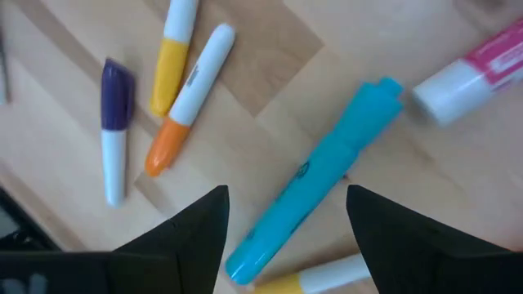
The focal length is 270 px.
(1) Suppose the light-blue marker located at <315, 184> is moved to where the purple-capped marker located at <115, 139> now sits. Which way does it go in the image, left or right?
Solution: Left
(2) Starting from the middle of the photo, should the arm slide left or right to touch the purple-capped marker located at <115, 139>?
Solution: Left
